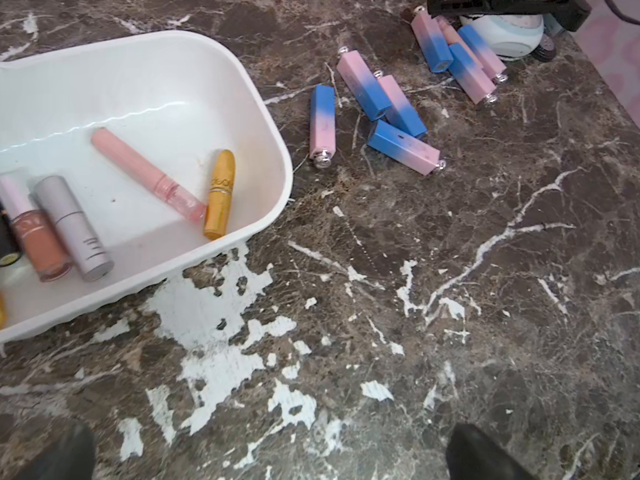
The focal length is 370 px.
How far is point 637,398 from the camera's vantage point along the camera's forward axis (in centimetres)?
39.7

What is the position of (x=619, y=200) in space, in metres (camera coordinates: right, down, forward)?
(0.350, -0.045, 0.490)

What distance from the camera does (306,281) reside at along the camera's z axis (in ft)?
1.036

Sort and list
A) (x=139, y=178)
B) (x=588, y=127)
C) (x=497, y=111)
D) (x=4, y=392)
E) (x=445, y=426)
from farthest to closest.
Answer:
(x=588, y=127) > (x=497, y=111) > (x=445, y=426) > (x=139, y=178) > (x=4, y=392)

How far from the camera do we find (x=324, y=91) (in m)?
0.365

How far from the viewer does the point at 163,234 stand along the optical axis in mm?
281

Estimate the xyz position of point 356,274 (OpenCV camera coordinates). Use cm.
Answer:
(2.9, 2.8, 33.4)

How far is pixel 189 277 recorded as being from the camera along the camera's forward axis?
282 millimetres

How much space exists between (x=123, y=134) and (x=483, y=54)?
0.416 meters

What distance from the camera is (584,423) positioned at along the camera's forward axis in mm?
366

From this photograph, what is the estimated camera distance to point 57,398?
227 mm

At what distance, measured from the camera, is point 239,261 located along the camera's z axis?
30.1cm

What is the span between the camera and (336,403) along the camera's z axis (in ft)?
0.959

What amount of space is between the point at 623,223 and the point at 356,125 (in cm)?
33.5

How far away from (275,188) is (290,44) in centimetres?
20.7

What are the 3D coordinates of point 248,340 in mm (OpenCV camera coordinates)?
(-57, 72, 284)

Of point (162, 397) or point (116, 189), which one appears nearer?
point (162, 397)

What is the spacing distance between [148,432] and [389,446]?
0.581ft

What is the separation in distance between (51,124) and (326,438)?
1.014ft

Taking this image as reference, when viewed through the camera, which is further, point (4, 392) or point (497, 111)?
point (497, 111)

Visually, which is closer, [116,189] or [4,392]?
[4,392]

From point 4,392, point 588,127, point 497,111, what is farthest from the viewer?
point 588,127

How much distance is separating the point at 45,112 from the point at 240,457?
0.277m
